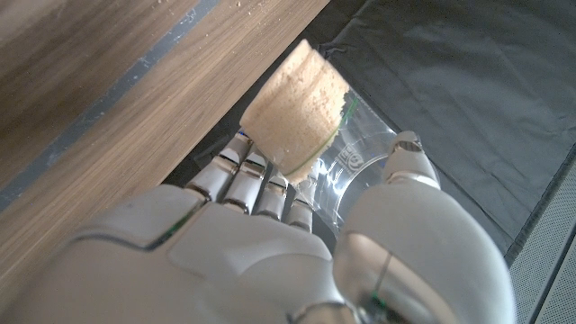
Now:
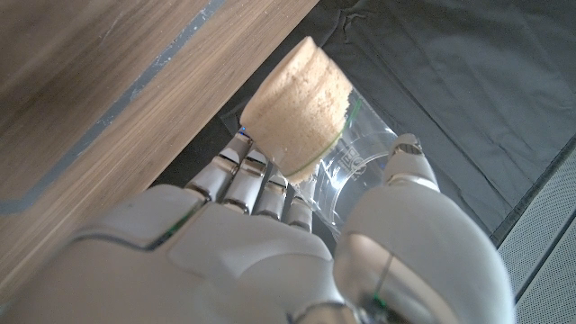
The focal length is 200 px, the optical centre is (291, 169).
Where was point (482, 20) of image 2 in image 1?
[460, 51]
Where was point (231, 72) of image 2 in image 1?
[199, 114]
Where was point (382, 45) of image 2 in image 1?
[363, 78]
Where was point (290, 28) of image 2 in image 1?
[267, 64]
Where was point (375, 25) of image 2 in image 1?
[355, 59]
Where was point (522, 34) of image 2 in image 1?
[500, 64]
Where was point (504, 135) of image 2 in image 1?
[495, 163]
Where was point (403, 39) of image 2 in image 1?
[384, 71]
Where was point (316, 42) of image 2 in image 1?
hidden
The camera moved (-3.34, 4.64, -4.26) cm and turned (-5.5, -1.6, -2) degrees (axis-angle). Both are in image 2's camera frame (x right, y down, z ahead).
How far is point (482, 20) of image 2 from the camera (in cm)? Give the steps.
Match in image 1: (460, 51)
Lens distortion: small, but non-square pixels can throw off triangulation
Estimated depth ≈ 59.0 cm
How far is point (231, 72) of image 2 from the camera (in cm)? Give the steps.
Match in image 1: (199, 114)
Lens distortion: small, but non-square pixels can throw off triangulation
Estimated depth ≈ 40.1 cm
